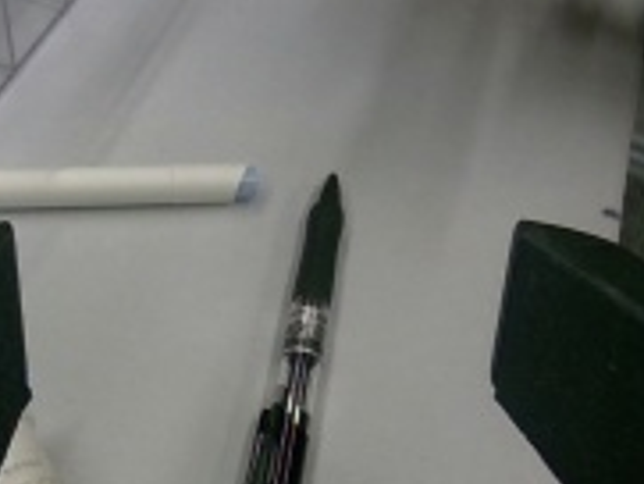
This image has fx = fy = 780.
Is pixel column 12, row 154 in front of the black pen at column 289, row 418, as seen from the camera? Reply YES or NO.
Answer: NO
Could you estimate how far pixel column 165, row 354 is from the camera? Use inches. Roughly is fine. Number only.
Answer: 9
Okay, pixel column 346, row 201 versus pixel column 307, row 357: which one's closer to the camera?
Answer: pixel column 307, row 357
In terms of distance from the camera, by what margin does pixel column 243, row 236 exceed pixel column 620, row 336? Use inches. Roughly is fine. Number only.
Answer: 6
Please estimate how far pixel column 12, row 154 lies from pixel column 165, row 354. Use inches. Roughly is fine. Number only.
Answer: 4
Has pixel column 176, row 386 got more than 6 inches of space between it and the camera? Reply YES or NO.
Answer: YES
